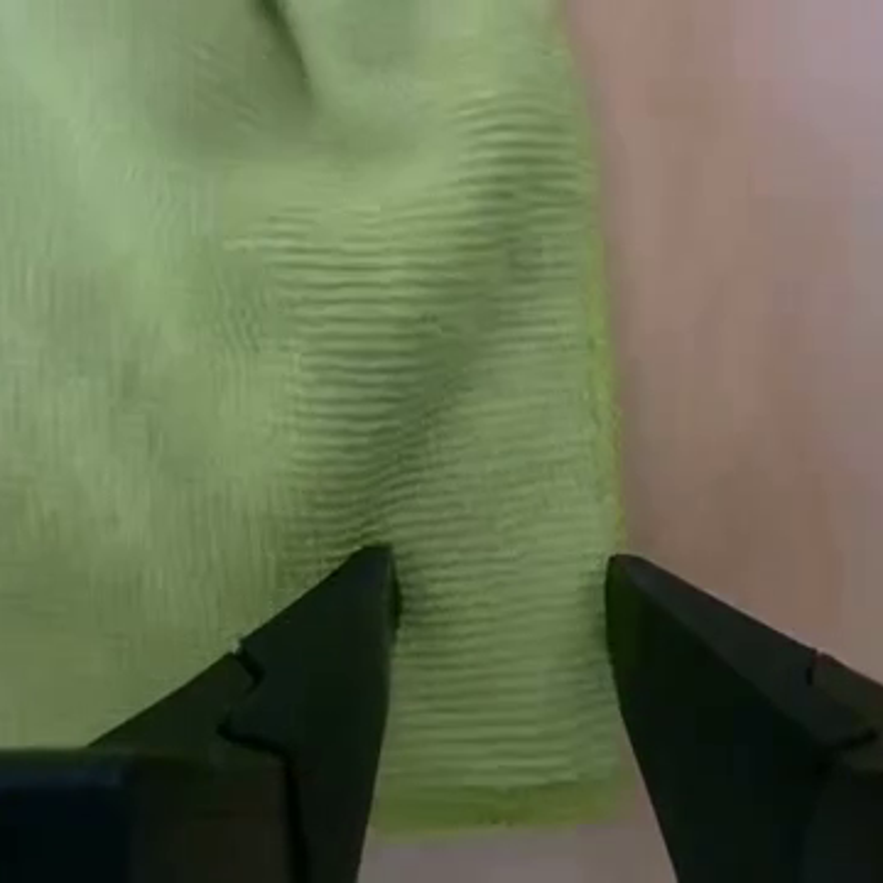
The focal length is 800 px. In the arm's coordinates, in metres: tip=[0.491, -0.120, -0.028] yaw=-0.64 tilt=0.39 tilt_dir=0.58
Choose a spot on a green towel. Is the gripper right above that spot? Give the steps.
Green towel: at (121, 327)
Going straight down, the gripper lands at: (499, 587)
Gap right in the picture ≈ -0.052 m
Gap up in the picture ≈ 0.036 m
Picture right, in the arm's axes = (cos(yaw), sin(yaw)) = (cos(-0.64), sin(-0.64)) = (0.802, -0.597)
Picture up, in the arm's axes = (-sin(yaw), cos(yaw)) = (0.597, 0.802)
Move = gap right * picture right + gap up * picture up = -0.052 * (0.802, -0.597) + 0.036 * (0.597, 0.802) = (-0.020, 0.060) m
New position = tip + move = (0.491, -0.120) + (-0.020, 0.060) = (0.471, -0.060) m
Distance to move = sqrt((-0.020)^2 + 0.060^2) = 0.063 m
Lined up (within 0.02 m)? 0.063 >= 0.02, so no
